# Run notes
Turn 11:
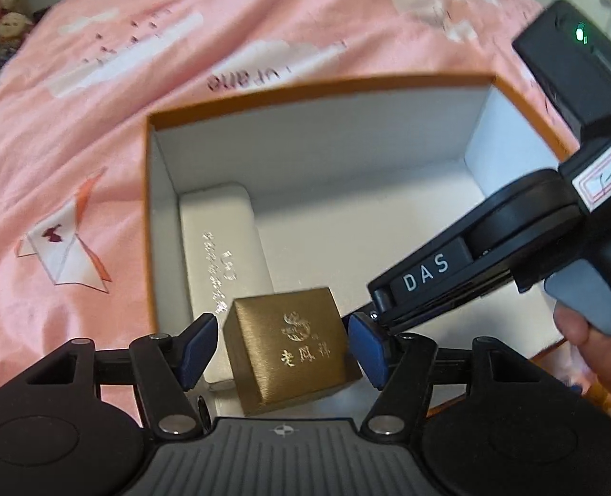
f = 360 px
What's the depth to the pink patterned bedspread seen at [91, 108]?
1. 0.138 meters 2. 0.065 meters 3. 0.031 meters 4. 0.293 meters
4

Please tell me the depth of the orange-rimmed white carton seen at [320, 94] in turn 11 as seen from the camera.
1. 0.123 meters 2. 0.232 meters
2

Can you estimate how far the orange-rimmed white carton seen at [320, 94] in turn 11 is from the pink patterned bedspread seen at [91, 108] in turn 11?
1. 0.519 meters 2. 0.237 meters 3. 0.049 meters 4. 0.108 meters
2

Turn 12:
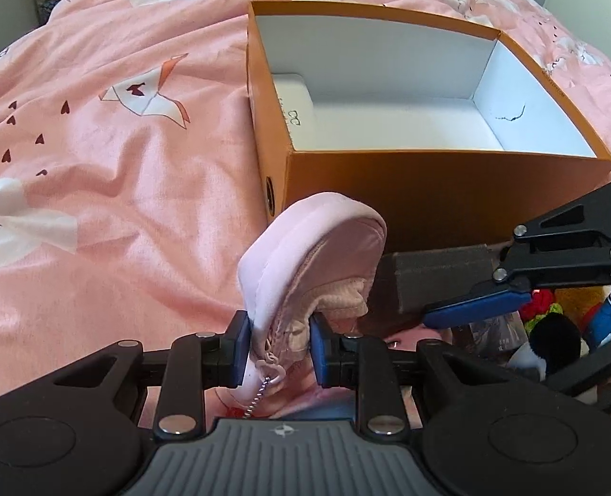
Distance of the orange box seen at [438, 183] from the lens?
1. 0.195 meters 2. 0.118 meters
1

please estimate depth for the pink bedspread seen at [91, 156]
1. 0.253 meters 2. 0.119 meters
1

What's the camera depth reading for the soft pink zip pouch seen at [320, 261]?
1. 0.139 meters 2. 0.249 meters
1

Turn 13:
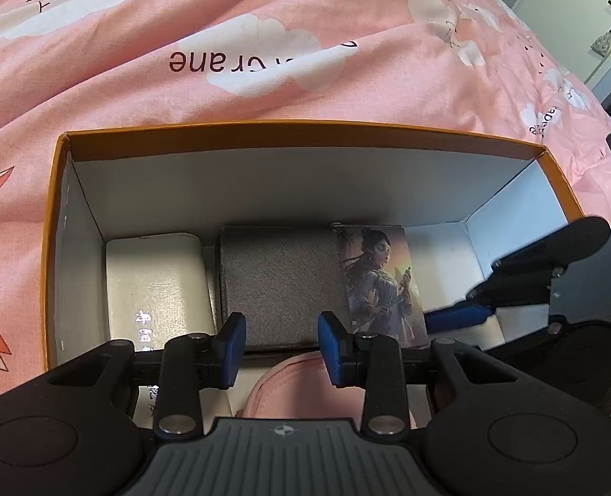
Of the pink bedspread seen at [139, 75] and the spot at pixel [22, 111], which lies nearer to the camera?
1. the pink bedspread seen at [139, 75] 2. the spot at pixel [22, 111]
2

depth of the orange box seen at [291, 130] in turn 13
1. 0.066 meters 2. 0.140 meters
2

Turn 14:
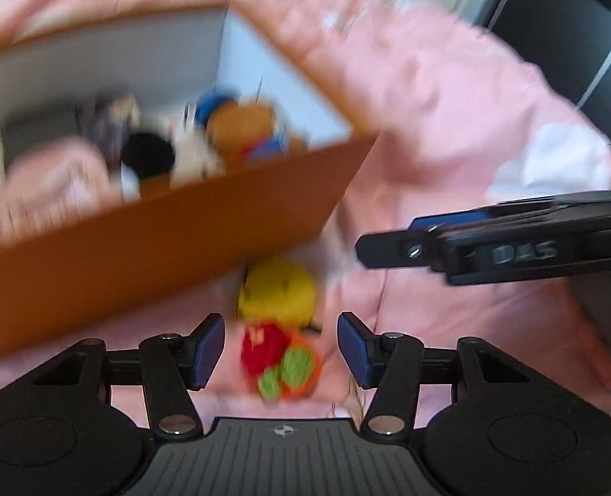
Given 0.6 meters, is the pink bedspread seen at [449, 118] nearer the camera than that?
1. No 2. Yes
2

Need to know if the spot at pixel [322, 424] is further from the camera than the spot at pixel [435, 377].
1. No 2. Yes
1

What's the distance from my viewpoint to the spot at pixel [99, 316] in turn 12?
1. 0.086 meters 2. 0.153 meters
2

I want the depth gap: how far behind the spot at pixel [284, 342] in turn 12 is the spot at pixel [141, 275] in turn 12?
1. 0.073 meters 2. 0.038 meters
1

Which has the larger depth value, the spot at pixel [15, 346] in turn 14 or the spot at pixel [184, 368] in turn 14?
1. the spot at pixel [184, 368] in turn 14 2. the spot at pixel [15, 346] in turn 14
2

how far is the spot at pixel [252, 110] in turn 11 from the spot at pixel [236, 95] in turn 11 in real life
0.017 meters

